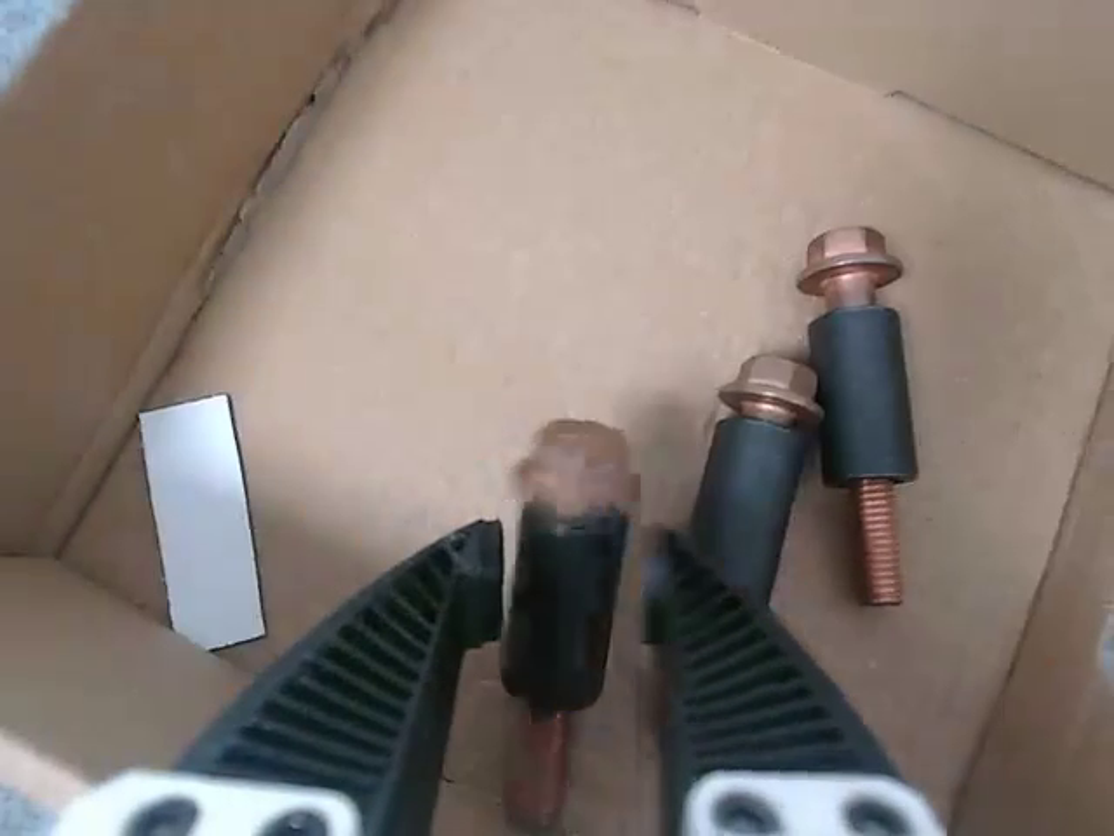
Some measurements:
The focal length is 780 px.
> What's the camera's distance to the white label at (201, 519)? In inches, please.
I'd say 6.2 inches.
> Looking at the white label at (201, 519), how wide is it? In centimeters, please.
About 1.8 centimeters, judging by the image.
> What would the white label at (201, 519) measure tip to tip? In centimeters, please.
I make the white label at (201, 519) about 5.0 centimeters.
